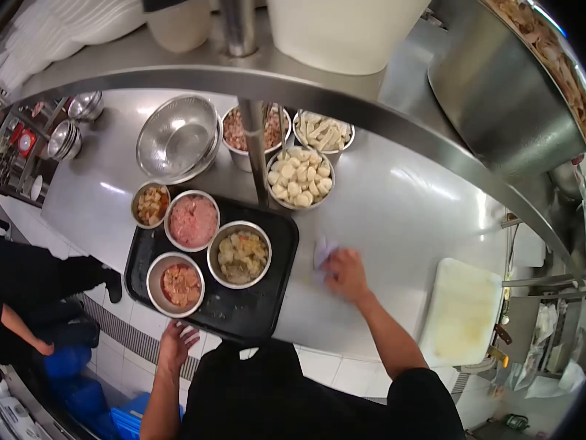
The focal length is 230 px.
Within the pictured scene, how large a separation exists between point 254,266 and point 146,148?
1.395ft

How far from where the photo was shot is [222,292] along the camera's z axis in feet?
1.75

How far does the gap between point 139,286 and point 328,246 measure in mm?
536

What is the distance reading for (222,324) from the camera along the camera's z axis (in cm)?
50.8

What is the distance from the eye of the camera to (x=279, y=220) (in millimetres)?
566

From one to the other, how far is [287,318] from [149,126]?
2.146ft

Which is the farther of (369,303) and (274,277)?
(274,277)

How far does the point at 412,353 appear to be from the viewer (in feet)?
1.22

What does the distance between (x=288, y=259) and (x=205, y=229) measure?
215 millimetres

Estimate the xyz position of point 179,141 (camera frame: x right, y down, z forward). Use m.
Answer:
(-0.309, -0.221, 0.542)

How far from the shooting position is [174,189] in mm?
539

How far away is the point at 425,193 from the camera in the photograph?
24.00 inches

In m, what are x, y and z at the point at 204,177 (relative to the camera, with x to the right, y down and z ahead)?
(-0.245, -0.121, 0.589)

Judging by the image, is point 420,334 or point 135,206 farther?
point 420,334

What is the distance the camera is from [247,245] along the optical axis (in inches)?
20.06

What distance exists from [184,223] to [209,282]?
16.9 centimetres

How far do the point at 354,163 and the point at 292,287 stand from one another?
40.9cm

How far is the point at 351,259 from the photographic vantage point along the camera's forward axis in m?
0.52

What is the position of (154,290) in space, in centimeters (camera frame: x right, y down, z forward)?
(-34.9, 17.7, 47.4)

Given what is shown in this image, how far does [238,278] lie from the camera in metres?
0.49
